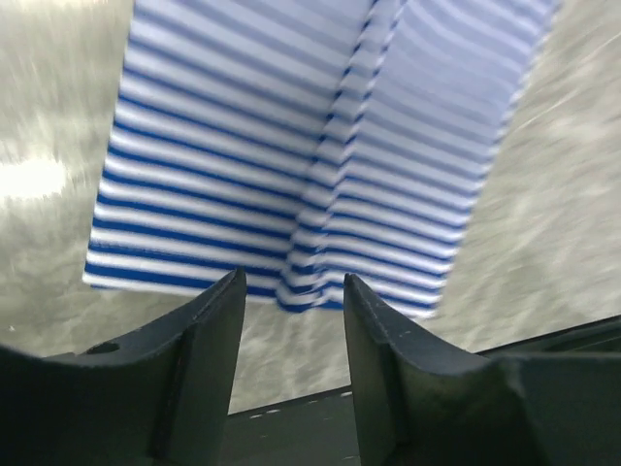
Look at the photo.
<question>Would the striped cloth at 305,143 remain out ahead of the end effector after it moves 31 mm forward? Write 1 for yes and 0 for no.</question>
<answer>1</answer>
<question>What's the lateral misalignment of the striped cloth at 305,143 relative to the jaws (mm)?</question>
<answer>Close to 3 mm to the right.</answer>
